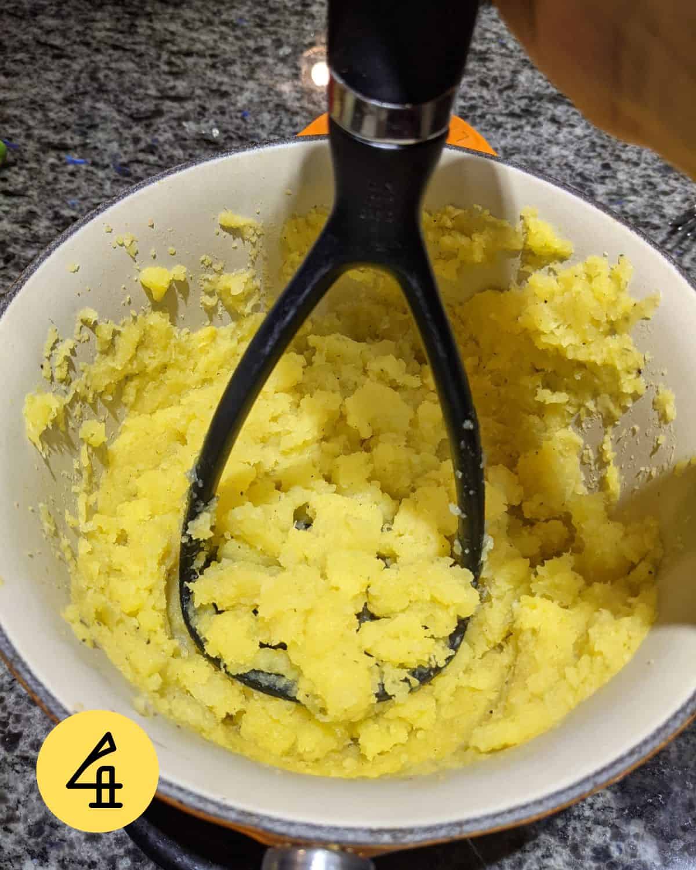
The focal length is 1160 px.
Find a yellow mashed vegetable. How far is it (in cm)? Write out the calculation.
Pixel: (369, 511)
Edges: (73, 598), (643, 390)
Span in pixels = √((643 - 73)² + (598 - 390)²) = 607 px
True span ≈ 16.5 cm
Distance from the camera = focal length · true span / span in pixels = 1160 · 16.5 / 607 = 31.5 cm
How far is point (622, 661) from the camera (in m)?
0.27
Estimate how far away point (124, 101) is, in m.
0.41
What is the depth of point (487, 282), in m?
0.34
